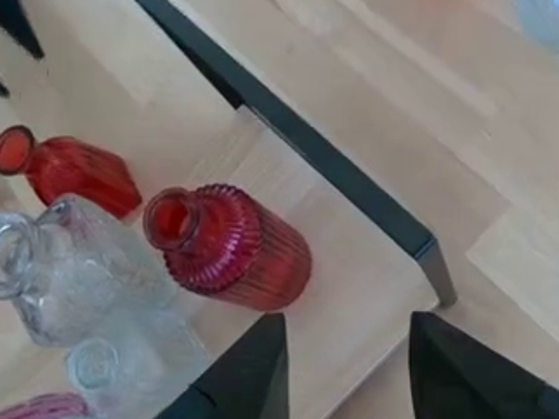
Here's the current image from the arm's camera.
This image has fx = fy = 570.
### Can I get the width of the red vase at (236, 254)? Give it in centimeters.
Roughly 5.4 centimeters.

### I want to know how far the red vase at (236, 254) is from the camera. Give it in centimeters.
Around 27.6 centimeters.

